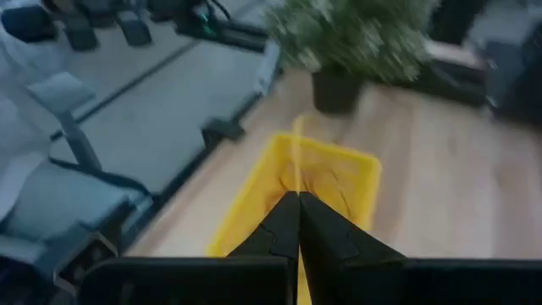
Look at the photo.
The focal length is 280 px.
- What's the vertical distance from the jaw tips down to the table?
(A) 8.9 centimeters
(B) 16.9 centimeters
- B
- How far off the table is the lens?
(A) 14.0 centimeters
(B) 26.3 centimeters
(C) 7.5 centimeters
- B
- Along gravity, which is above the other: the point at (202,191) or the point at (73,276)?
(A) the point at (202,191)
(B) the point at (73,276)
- B
